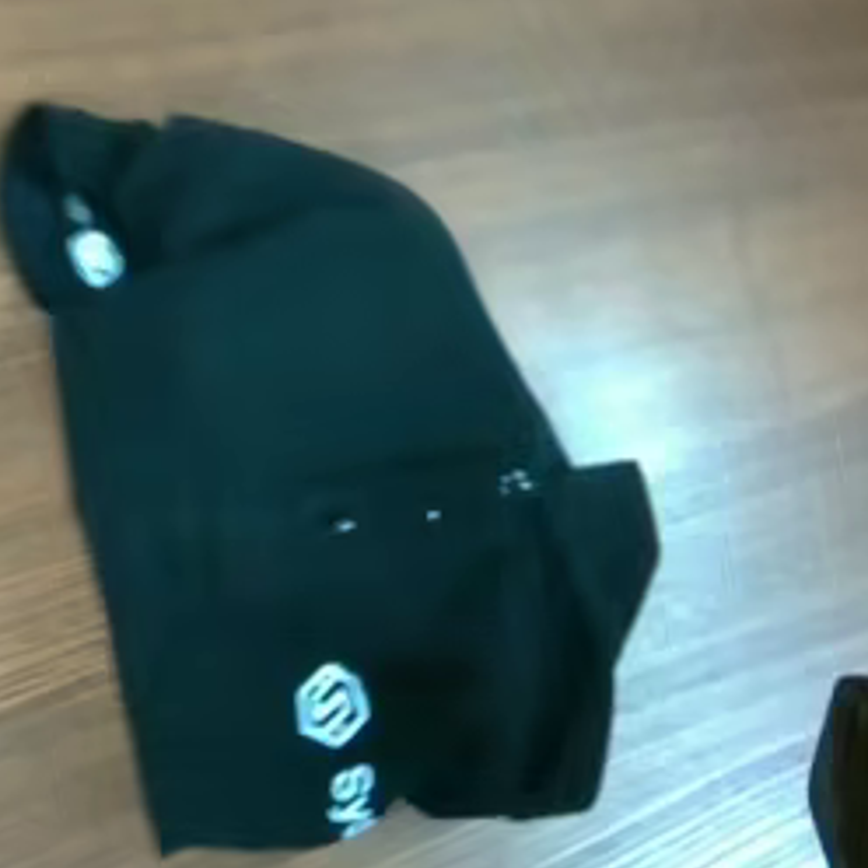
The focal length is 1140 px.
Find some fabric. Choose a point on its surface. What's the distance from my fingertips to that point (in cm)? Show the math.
Where the fingertips would meet: pixel (263, 733), depth ≈ 9.5 cm
Fabric: pixel (369, 568), depth ≈ 35.3 cm
Ahead = object depth - fingertip depth = 35.3 - 9.5 = 25.8 cm
Right of the fingertips ≈ 3.0 cm
Down from the fingertips ≈ 4.0 cm
Straight-line distance = sqrt(ahead^2 + right^2 + down^2) = sqrt(25.8^2 + 3.0^2 + 4.0^2) = 26.3 cm
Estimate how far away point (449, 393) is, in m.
0.38
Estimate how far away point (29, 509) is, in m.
0.39
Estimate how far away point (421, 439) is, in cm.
37.1
